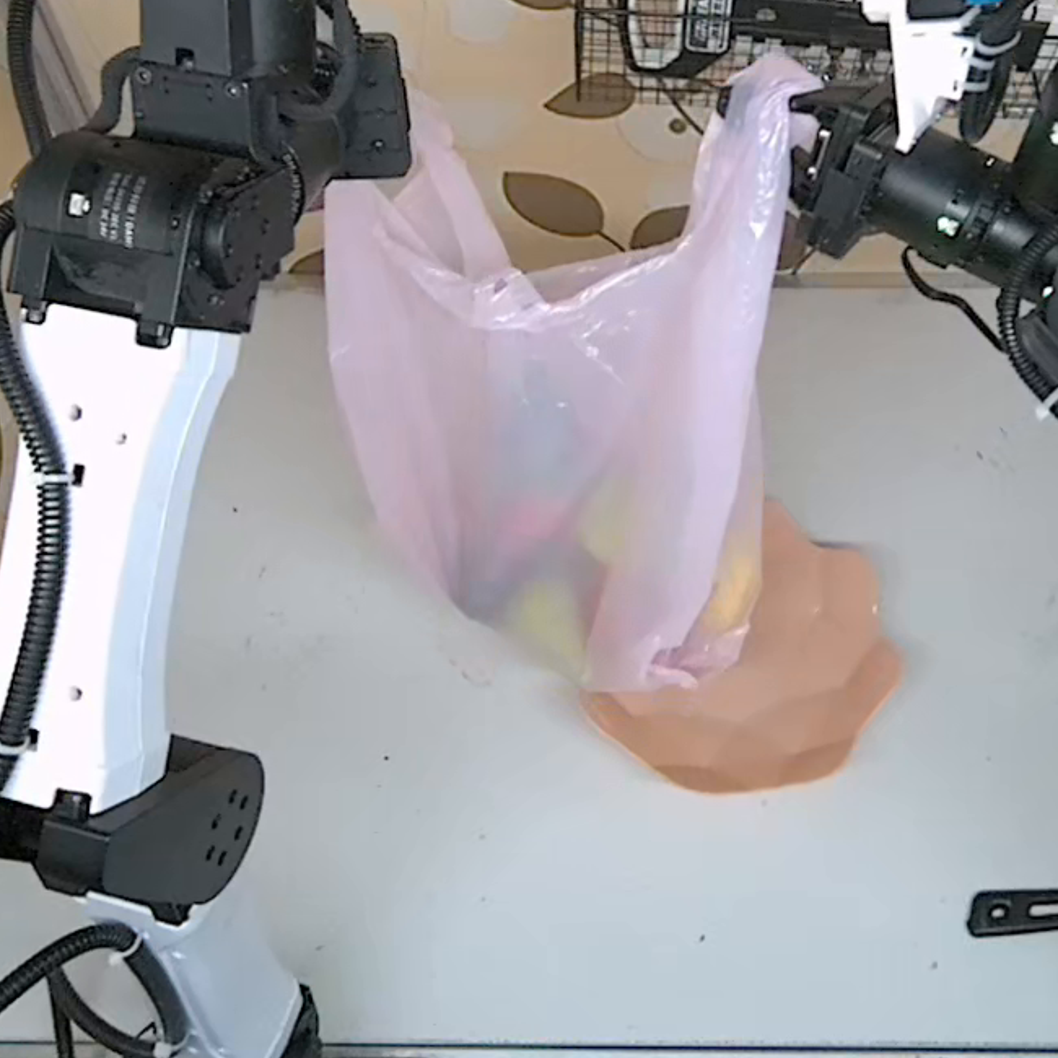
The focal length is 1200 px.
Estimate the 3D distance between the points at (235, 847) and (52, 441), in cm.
20.4
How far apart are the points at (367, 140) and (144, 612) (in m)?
0.257
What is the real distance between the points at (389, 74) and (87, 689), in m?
0.309
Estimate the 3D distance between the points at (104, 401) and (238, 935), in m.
0.316
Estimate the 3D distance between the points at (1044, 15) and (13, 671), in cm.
74.4
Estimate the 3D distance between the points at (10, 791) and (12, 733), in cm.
2.1
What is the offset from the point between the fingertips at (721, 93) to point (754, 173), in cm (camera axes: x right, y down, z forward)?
1.5, 4.6, -2.2
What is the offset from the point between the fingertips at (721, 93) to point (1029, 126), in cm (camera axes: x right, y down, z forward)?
12.8, 4.2, -10.6
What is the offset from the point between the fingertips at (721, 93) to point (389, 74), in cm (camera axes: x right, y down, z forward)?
-16.3, 0.5, -5.7
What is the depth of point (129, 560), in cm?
43.1
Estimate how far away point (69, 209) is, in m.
0.422
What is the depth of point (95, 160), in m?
0.429
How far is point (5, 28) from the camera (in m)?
0.525
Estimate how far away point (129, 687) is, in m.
0.441
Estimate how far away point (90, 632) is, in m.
0.424
